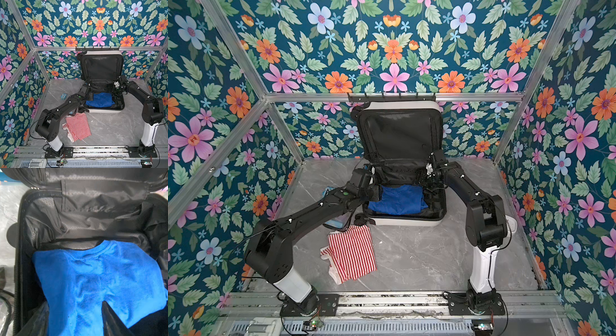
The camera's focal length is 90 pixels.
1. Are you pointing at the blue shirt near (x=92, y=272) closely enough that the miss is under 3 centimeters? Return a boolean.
false
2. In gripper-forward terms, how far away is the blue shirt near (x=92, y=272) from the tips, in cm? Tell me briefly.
About 10.8 centimeters.
